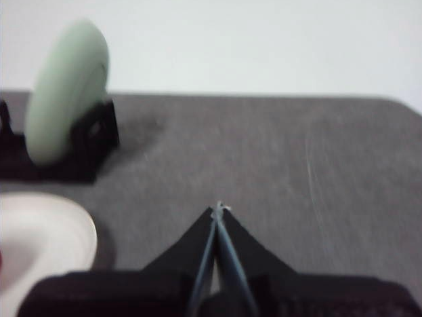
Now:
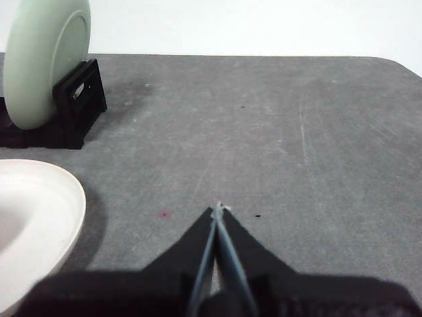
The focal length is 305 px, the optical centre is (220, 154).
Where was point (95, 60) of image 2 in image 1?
[111, 102]
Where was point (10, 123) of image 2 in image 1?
[27, 159]
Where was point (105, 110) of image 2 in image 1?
[118, 146]
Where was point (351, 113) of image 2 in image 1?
[357, 151]
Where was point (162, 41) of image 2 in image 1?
[174, 81]
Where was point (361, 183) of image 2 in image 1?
[368, 222]
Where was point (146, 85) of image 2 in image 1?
[158, 122]
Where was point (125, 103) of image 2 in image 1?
[137, 140]
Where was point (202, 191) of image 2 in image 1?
hidden
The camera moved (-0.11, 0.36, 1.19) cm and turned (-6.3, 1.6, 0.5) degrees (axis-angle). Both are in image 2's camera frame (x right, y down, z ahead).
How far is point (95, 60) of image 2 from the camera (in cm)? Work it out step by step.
In image 1: (111, 102)
Lens distortion: small
Without the rotation = (111, 102) rotated by (6.3, -1.6, -0.5) degrees = (98, 67)
Disparity in y = 67 - 60 = 7 px, too small to triangulate
Depth ≈ 43.2 cm
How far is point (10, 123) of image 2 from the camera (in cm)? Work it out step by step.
In image 1: (27, 159)
Lens distortion: small
Without the rotation = (27, 159) rotated by (6.3, -1.6, -0.5) degrees = (14, 127)
Disparity in x = 14 - 10 = 4 px, too small to triangulate
Depth ≈ 41.4 cm
